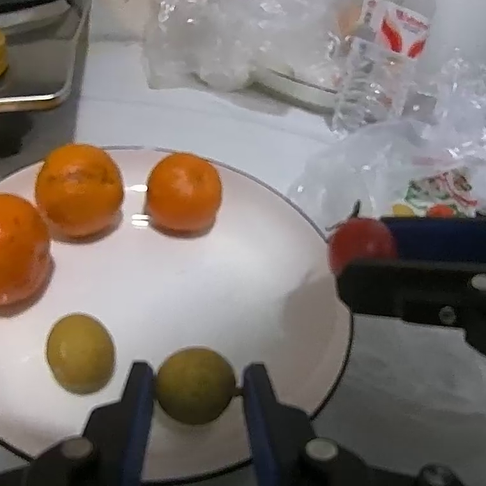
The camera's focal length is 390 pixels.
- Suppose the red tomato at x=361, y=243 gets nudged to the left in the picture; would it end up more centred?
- Yes
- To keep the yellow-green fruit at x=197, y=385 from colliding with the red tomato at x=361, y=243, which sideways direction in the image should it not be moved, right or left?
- Right
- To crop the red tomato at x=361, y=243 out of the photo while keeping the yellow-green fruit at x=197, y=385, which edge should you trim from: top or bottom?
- Top
